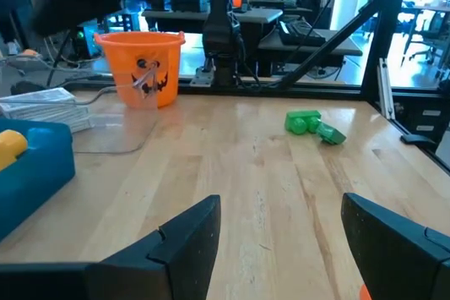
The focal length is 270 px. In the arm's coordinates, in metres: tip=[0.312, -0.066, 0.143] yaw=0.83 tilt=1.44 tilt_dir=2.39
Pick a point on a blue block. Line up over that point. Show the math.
Blue block: pixel (18, 189)
Where the gripper would land: below the picture
Gap right in the picture ≈ -0.242 m
Gap up in the picture ≈ 0.139 m
Picture right, in the arm's axes = (cos(yaw), sin(yaw)) = (cos(0.83), sin(0.83)) = (0.675, 0.738)
Picture up, in the arm's axes = (-sin(yaw), cos(yaw)) = (-0.738, 0.675)
Move = gap right × picture right + gap up × picture up = -0.242 × (0.675, 0.738) + 0.139 × (-0.738, 0.675) = (-0.266, -0.085) m
Target = tip + move = (0.312, -0.066) + (-0.266, -0.085) = (0.046, -0.151) m
Distance to move = √((-0.266)² + (-0.085)²) = 0.279 m
Lined up before moving (within 0.02 m)? 0.279 ≥ 0.02, so no
